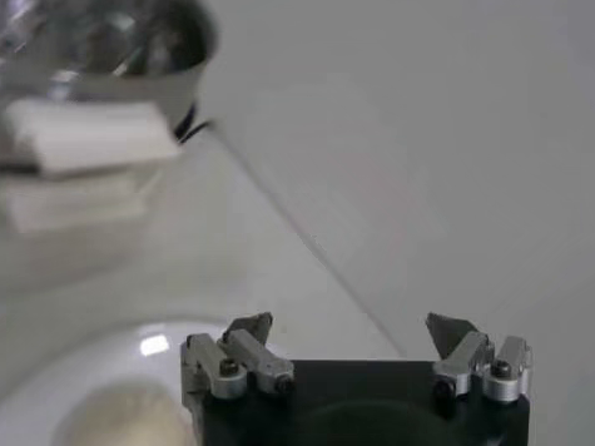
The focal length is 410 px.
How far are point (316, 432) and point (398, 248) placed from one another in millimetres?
395

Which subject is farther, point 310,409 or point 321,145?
point 321,145

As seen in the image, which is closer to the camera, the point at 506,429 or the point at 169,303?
the point at 506,429

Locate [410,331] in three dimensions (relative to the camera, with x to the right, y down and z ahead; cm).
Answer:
(14.0, 13.4, 49.5)

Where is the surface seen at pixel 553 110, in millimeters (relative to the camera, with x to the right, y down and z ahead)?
(228, -100, 346)

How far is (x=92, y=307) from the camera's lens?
330 mm

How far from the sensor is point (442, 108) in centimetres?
42.6

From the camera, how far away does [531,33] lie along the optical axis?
0.350m

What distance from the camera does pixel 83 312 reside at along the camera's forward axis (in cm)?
32.5

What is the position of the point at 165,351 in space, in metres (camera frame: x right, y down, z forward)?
(-0.107, 0.105, 0.345)

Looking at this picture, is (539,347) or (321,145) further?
(321,145)

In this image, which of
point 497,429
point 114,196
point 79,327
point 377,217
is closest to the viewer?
point 497,429

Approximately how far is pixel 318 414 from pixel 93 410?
23.6 centimetres

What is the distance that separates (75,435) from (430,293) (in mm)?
366

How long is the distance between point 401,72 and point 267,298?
0.292 meters

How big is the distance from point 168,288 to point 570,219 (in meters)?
0.363

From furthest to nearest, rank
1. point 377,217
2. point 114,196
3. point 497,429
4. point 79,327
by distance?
point 377,217, point 114,196, point 79,327, point 497,429

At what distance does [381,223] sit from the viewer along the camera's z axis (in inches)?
20.23

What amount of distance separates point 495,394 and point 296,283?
0.326 meters

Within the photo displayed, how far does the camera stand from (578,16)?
0.321 meters

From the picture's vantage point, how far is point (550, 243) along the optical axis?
36.4 cm

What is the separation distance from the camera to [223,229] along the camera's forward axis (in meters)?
0.456

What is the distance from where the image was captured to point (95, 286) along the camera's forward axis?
14.28 inches
